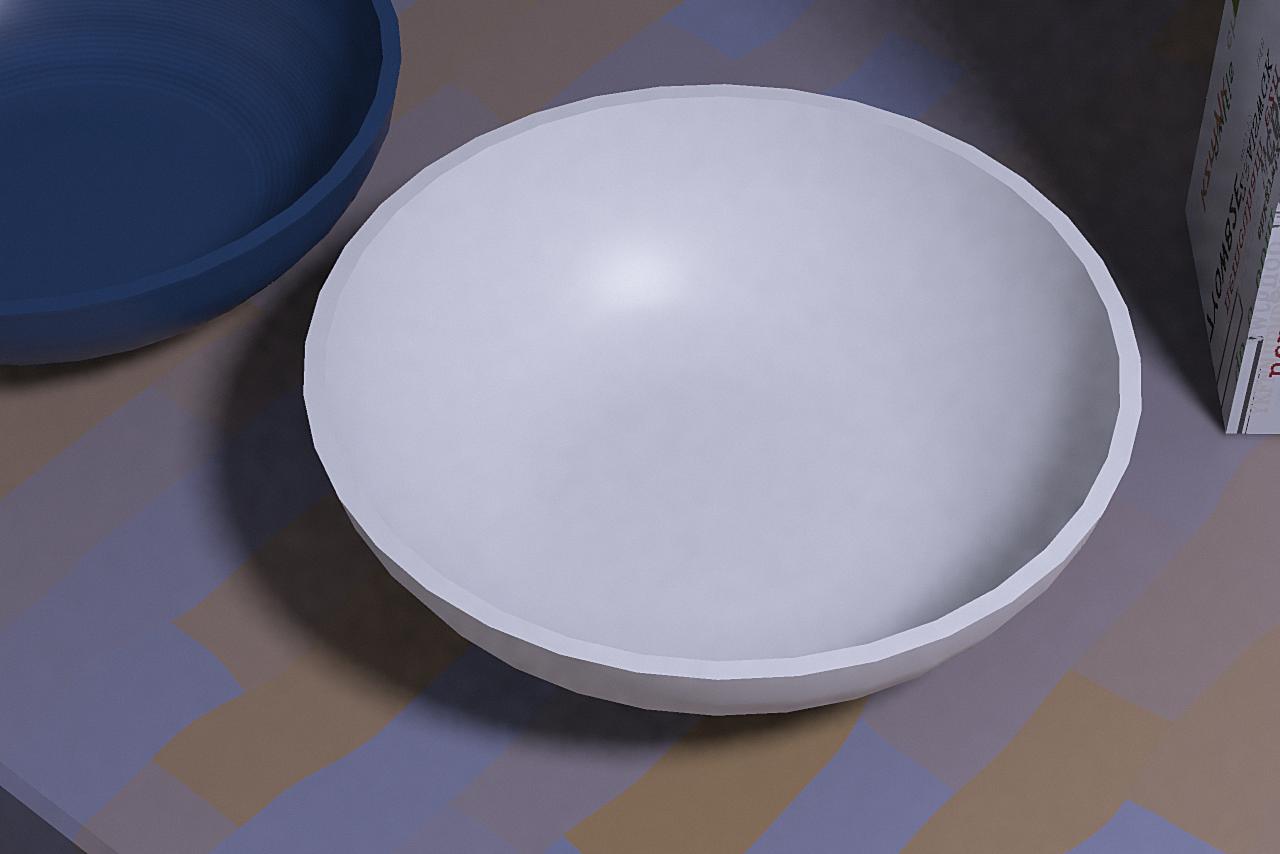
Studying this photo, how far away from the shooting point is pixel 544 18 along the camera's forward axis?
1.628 feet

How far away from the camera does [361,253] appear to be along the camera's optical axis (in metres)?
0.40

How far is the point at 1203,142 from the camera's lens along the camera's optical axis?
443 millimetres

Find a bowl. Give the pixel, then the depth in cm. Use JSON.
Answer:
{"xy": [722, 395], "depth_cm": 42.4}

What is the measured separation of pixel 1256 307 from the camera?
0.40 metres

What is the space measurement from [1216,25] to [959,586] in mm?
154

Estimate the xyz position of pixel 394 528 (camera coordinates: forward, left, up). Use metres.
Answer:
(0.383, 0.035, -0.014)

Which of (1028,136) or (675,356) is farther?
(1028,136)

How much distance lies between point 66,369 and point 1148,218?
18.1 cm

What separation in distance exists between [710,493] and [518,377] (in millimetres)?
36

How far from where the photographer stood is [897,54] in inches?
19.25

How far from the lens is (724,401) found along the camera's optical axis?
42.3 cm

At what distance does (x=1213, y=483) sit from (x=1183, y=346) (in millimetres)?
30

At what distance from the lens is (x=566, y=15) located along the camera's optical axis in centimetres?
49.7

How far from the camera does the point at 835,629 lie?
1.286ft

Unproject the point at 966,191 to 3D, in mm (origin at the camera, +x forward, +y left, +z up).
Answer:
(417, -50, 36)

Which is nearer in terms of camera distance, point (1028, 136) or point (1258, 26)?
point (1258, 26)

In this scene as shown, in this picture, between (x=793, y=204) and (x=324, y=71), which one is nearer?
(x=793, y=204)
